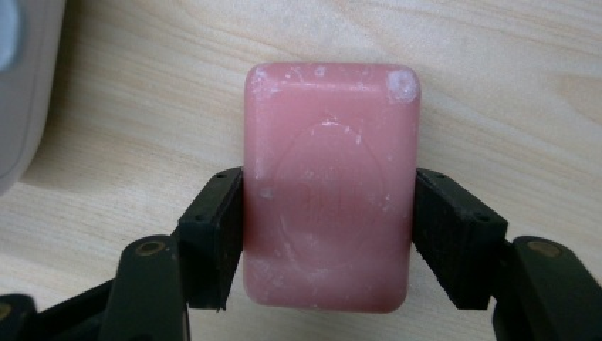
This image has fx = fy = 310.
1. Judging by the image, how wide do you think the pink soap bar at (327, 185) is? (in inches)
Approximately 1.8 inches.
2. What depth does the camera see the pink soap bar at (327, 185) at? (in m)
The depth is 0.080 meters.
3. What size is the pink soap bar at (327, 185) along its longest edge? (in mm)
About 65 millimeters.
